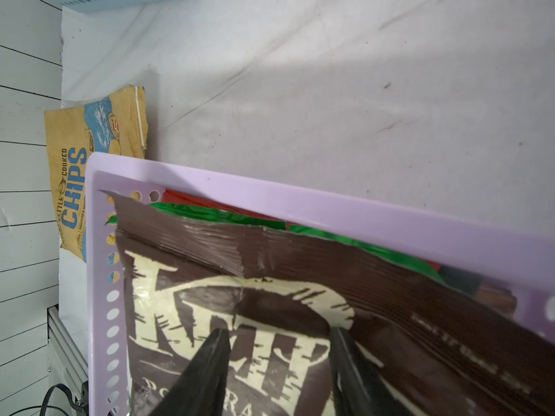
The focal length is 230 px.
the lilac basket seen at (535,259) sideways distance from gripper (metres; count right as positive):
0.056
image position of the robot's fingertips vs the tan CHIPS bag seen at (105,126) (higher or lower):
lower
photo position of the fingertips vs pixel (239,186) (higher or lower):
lower
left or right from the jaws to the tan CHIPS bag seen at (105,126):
left
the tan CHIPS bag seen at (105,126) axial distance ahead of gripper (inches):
8.7
